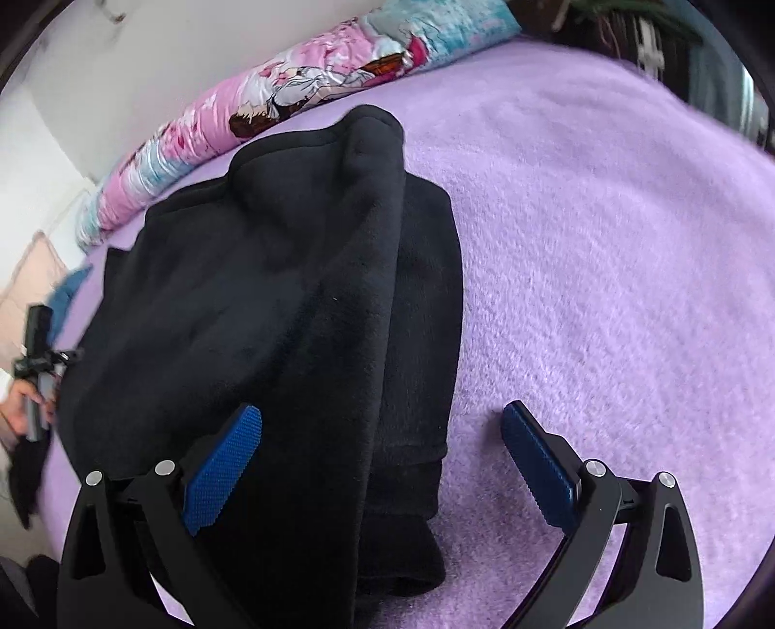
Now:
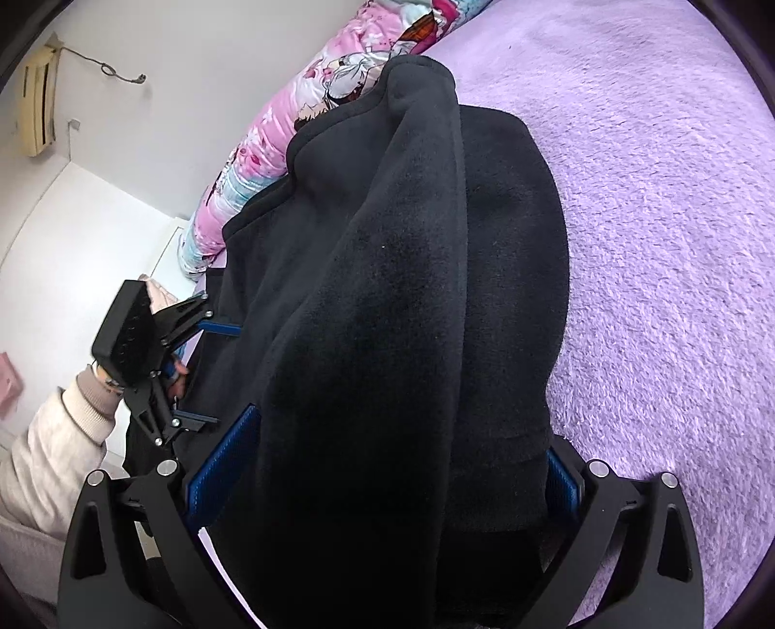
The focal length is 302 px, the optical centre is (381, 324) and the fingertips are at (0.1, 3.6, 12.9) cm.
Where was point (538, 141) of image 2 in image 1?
[456, 214]
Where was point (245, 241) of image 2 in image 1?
[163, 229]
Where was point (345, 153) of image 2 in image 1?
[290, 182]
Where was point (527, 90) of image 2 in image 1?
[460, 163]
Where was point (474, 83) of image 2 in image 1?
[416, 139]
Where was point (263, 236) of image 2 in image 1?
[180, 228]
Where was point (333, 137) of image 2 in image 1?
[282, 160]
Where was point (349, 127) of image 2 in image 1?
[299, 156]
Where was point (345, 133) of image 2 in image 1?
[294, 160]
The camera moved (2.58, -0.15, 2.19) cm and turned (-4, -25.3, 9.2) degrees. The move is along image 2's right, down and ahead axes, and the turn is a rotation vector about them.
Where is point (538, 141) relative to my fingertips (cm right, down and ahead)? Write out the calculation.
Match in image 1: (456, 214)
Lens distortion: too large to triangulate
Depth ≈ 11.6 cm
Right of the camera ≈ 7.9 cm
Down from the camera ≈ -9.3 cm
Offset = (right, down, depth) − fingertips = (7.9, -9.3, 11.6) − (0.1, 3.6, 12.9) = (7.8, -12.9, -1.3) cm
Between the fingers? no
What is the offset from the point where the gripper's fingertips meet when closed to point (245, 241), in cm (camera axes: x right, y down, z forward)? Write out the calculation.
Match in image 1: (163, 229)
Lens distortion: too large to triangulate
Depth ≈ 28.1 cm
Right of the camera ≈ -14.1 cm
Down from the camera ≈ -8.6 cm
Offset = (right, down, depth) − fingertips = (-14.1, -8.6, 28.1) − (0.1, 3.6, 12.9) = (-14.2, -12.2, 15.2) cm
Between the fingers? no
